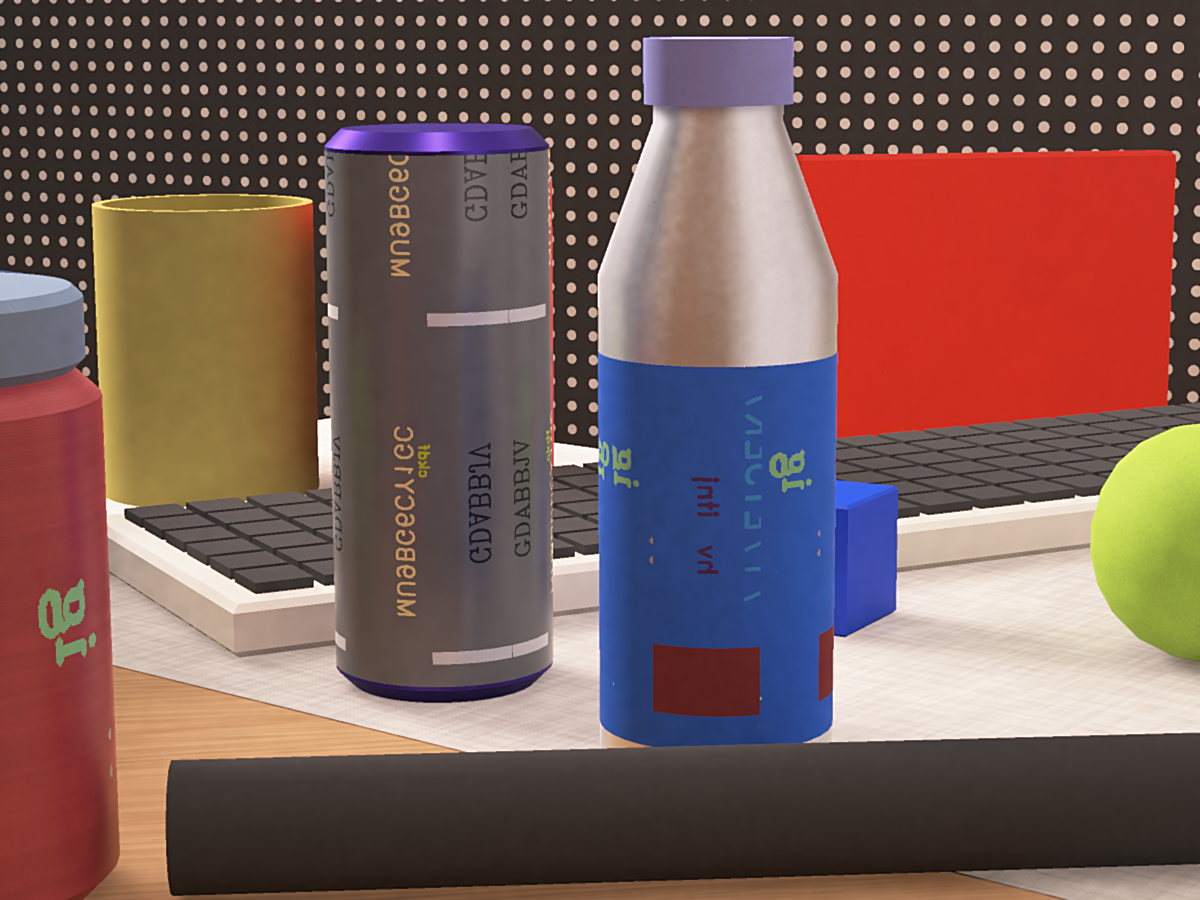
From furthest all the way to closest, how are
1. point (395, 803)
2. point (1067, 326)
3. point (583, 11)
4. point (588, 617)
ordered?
point (583, 11), point (1067, 326), point (588, 617), point (395, 803)

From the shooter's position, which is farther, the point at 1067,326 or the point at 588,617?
the point at 1067,326

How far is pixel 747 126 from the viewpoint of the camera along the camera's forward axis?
497 mm

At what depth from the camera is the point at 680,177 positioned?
49.6 cm

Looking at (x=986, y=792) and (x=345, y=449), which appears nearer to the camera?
(x=986, y=792)

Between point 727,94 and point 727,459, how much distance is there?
71 millimetres

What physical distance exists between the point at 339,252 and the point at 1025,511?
25.6 cm

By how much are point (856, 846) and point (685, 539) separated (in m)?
0.07

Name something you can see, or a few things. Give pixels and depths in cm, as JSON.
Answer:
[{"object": "bottle", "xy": [717, 417], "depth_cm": 49.4}, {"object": "mug", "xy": [206, 346], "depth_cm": 81.9}]

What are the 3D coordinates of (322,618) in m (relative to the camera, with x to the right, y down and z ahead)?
(-0.071, 0.043, 0.648)

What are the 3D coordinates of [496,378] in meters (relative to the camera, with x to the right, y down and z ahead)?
(-0.024, -0.017, 0.585)

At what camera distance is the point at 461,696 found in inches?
23.48

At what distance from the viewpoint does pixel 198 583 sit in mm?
663

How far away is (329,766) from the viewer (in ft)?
1.52

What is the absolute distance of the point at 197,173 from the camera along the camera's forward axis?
15.746 feet

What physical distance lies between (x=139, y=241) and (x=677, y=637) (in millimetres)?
368

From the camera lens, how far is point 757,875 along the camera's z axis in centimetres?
47.0

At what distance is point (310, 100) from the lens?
15.315 ft
